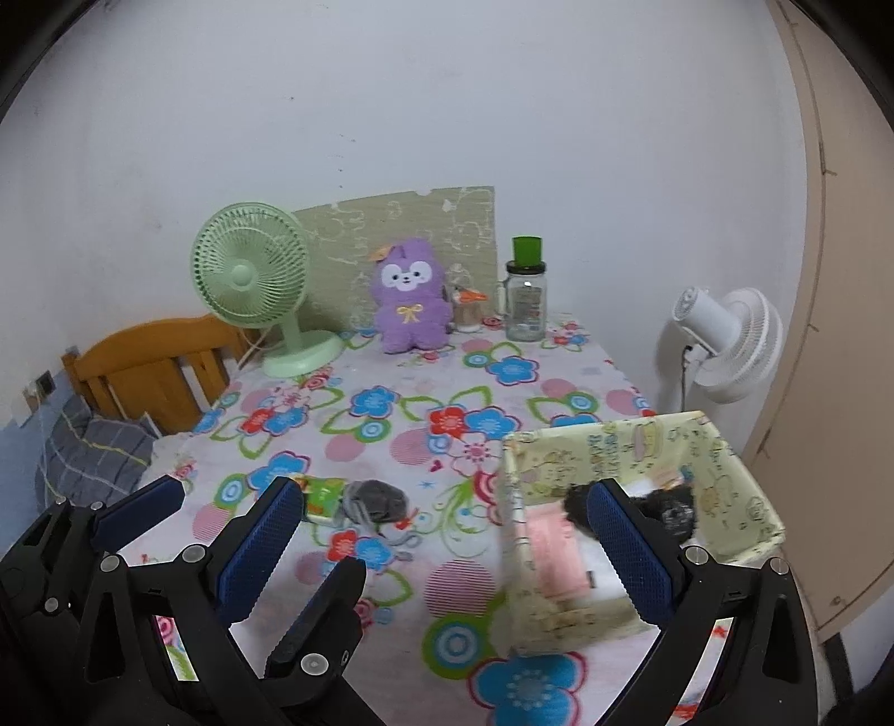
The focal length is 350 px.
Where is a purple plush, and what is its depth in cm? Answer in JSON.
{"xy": [414, 313], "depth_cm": 58.9}
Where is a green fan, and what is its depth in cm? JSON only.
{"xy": [250, 253], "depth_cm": 42.7}
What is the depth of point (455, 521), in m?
0.308
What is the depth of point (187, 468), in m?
0.380
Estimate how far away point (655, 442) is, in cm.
26.0
